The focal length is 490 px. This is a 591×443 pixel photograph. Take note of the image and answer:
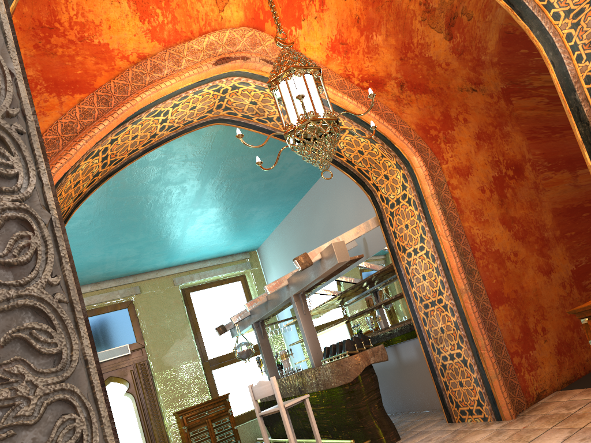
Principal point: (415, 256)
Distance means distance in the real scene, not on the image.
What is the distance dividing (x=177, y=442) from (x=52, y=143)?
844 centimetres

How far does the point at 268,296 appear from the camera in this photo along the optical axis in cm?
802

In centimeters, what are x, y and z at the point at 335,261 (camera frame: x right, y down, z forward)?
(-94, 6, 591)

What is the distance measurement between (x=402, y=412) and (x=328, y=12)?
6.11m

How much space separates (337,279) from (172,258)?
4.12m

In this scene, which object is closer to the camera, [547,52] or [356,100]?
[547,52]

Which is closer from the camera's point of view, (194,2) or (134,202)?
(194,2)

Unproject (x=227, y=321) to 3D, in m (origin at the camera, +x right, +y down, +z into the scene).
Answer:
(-4.45, 1.56, 11.80)

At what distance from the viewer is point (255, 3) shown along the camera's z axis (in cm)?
488

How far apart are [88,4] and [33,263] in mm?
4380

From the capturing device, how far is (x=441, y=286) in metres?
5.87

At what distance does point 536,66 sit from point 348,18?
11.0ft

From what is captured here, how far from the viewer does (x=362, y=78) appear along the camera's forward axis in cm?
575

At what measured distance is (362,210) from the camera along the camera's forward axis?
8.08m

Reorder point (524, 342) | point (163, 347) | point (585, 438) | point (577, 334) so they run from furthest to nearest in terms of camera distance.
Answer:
point (163, 347), point (577, 334), point (524, 342), point (585, 438)

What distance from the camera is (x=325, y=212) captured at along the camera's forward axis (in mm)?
9127

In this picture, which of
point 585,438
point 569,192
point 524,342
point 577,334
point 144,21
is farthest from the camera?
point 569,192

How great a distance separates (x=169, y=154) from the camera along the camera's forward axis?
6.29 m

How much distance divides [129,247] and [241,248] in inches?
117

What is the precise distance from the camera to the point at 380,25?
5805mm

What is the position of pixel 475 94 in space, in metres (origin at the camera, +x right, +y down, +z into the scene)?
(0.81, -2.22, 6.73)

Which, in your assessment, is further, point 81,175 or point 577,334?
point 577,334

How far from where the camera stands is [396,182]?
615cm
